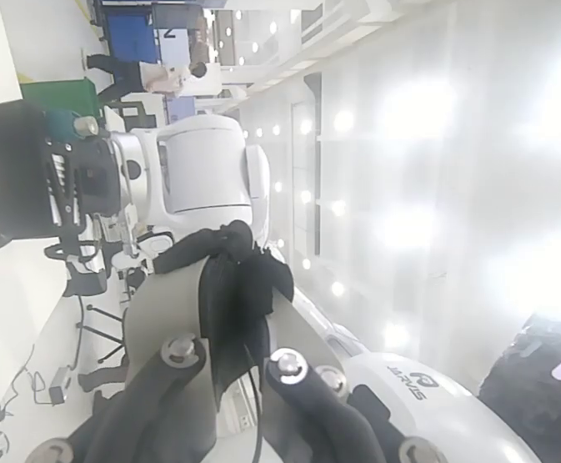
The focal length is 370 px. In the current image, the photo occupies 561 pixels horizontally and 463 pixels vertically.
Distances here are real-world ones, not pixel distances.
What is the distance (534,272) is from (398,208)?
1.903m

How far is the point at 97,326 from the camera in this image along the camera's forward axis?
294.5 centimetres

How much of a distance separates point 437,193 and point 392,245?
3.477ft

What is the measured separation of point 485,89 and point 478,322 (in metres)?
2.000

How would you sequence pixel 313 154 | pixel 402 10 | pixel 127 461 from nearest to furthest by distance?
pixel 127 461, pixel 402 10, pixel 313 154

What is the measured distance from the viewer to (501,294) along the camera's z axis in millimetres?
3188

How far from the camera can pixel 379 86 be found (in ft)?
15.950

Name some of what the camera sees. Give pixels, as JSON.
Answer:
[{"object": "thin black zip tie", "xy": [257, 451]}]

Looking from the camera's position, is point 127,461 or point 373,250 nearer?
point 127,461

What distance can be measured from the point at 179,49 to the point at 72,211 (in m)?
6.141

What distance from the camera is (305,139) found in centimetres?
664.6

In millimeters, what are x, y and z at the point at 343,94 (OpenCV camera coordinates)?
(844, -1906, 5725)

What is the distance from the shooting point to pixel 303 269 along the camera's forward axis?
701.8cm

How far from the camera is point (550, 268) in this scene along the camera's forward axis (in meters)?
2.759

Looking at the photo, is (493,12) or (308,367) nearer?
(308,367)

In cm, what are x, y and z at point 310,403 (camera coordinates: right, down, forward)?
(0.7, 4.1, 8.5)

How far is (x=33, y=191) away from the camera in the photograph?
0.758 feet

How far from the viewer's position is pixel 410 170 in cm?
436.0
